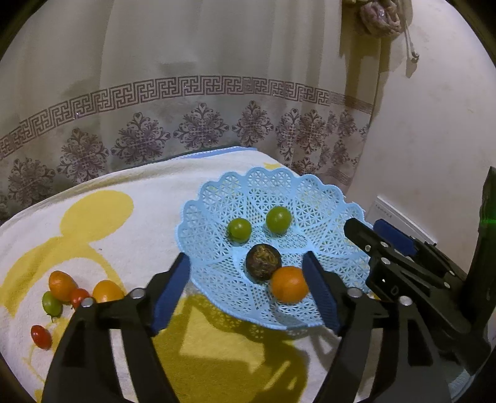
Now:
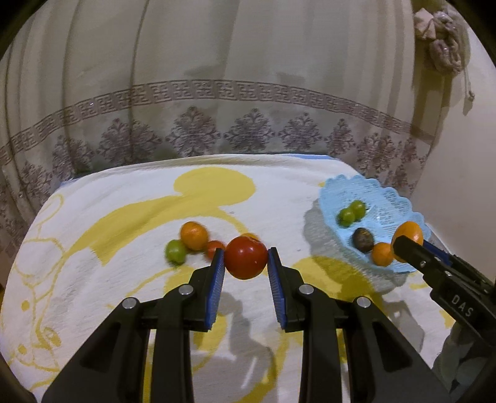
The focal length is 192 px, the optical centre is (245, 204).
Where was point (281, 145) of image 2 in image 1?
[181, 146]
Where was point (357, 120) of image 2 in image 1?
[272, 98]
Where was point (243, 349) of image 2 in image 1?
out of view
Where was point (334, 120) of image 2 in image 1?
[240, 104]
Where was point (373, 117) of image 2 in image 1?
[288, 91]
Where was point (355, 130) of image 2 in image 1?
[270, 110]
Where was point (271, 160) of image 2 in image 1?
[157, 169]
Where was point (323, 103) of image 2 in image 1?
[223, 87]
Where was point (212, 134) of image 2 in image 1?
[102, 153]
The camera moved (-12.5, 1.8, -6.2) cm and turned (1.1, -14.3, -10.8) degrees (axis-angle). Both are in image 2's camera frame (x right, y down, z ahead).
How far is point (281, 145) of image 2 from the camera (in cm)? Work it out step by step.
In image 1: (181, 146)
Lens distortion: too large to triangulate
Depth by eye ~ 54.3 cm
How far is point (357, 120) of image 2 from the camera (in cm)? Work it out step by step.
In image 1: (272, 98)
Lens distortion: too large to triangulate
Depth by eye ~ 50.6 cm
